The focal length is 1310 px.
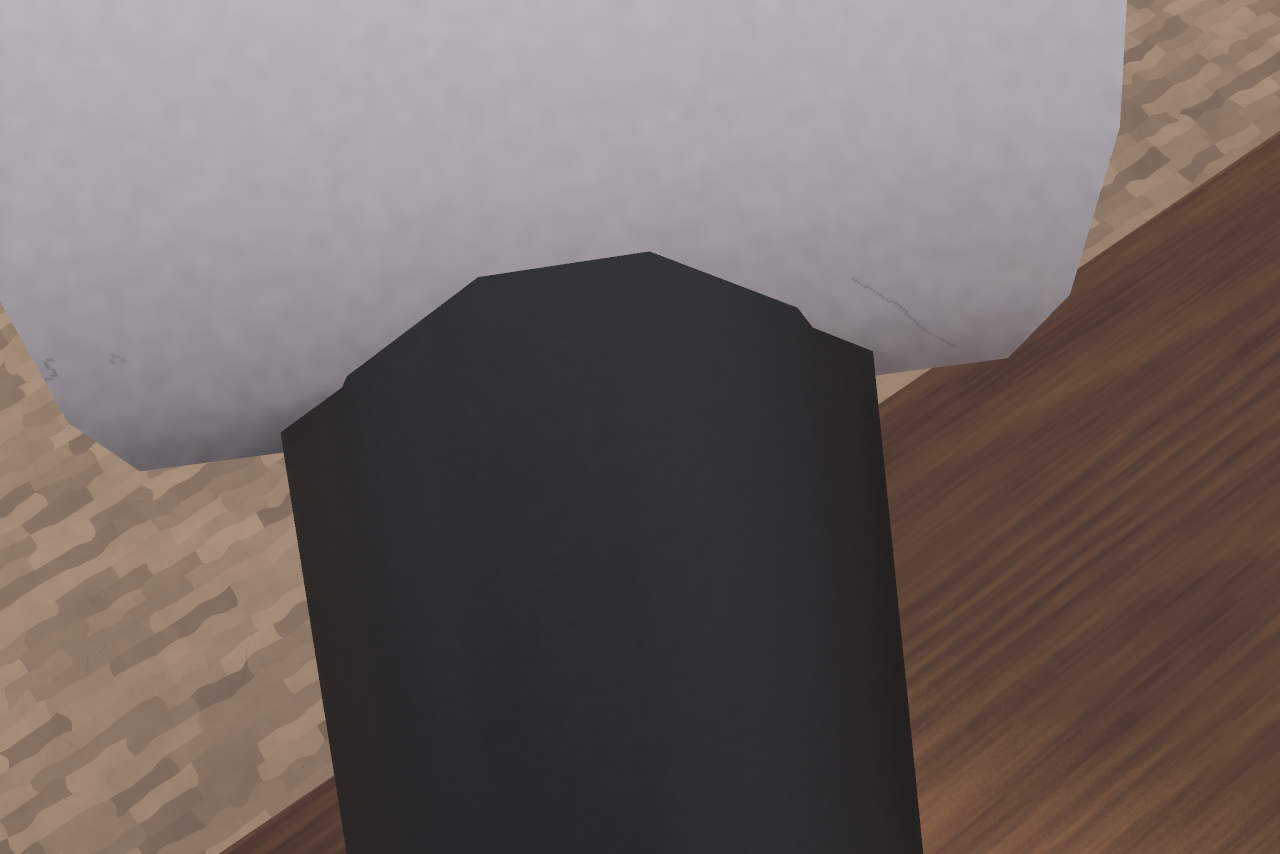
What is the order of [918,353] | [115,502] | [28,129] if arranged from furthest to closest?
[115,502], [918,353], [28,129]

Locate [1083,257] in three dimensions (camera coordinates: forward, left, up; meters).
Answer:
(1.360, -0.462, 0.177)

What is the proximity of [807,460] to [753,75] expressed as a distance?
34 mm

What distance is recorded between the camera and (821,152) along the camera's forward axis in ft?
0.33

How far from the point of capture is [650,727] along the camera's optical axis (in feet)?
0.36

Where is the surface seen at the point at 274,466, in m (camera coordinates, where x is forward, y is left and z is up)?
(1.245, 0.348, -0.038)

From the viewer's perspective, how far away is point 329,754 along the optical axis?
111.3 cm

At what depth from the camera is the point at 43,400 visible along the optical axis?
127.9cm

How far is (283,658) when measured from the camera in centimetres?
115.4

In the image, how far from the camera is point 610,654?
0.354ft

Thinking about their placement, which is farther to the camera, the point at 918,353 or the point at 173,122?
the point at 918,353

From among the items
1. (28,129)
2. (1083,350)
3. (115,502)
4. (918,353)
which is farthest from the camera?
(115,502)

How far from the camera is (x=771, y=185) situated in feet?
0.33

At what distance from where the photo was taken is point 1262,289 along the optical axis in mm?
419

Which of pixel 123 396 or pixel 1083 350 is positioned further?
pixel 1083 350

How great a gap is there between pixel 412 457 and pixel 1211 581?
32.2 cm

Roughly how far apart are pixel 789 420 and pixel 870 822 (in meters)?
0.04

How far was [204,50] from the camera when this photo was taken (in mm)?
92

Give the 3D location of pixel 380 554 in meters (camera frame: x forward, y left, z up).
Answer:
(0.112, 0.022, -0.011)

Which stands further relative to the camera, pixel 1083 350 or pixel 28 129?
pixel 1083 350

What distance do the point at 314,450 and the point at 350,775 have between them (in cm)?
3.1

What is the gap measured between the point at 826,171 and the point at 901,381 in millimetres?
1213

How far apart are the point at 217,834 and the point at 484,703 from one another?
1.08 meters
